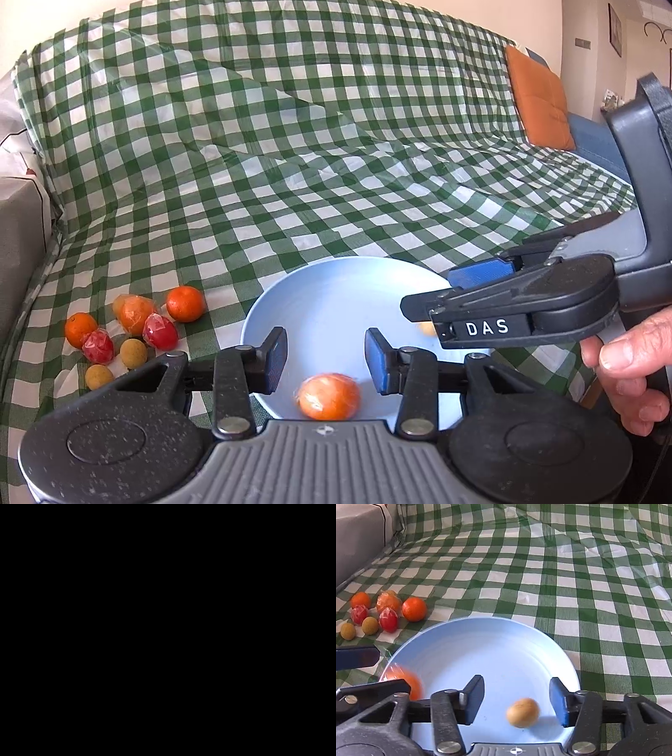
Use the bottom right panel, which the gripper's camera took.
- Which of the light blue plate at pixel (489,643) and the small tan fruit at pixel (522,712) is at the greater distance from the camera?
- the light blue plate
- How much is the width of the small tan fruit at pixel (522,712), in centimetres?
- 2.9 centimetres
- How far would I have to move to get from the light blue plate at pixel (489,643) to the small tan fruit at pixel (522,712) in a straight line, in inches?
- 4.4 inches
